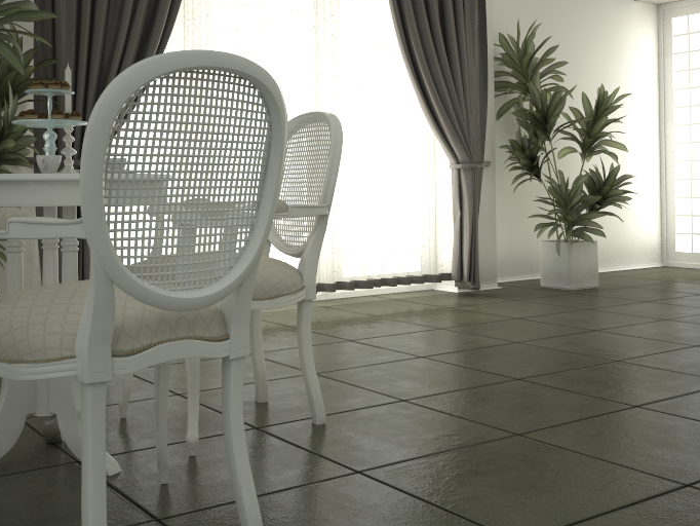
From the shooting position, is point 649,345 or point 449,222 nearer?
point 649,345

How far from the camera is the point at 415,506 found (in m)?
2.29

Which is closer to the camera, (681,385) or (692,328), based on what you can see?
(681,385)

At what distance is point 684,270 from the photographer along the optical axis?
8163mm

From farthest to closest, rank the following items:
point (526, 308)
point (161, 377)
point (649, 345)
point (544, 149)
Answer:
point (544, 149), point (526, 308), point (649, 345), point (161, 377)

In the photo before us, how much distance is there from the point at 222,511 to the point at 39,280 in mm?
3067

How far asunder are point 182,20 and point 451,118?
2.00m

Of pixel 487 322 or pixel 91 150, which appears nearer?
pixel 91 150

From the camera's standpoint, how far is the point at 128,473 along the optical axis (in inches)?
103

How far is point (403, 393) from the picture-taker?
11.5 ft

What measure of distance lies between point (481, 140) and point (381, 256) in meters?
1.18

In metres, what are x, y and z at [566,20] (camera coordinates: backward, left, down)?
(-7.71, -1.89, -2.12)

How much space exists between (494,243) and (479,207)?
1.06ft

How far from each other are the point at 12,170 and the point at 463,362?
2.64 meters

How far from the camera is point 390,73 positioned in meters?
6.21

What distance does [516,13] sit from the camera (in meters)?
7.37

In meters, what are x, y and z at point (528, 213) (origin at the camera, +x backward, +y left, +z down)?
(-7.57, -1.50, -0.42)

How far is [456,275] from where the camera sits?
21.1ft

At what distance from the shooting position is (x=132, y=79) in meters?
1.67

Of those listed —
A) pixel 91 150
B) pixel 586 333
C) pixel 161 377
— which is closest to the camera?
pixel 91 150

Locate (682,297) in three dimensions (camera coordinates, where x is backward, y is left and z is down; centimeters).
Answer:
(-627, -230, 24)

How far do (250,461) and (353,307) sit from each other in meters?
3.32

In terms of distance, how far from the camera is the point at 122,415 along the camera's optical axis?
10.5ft
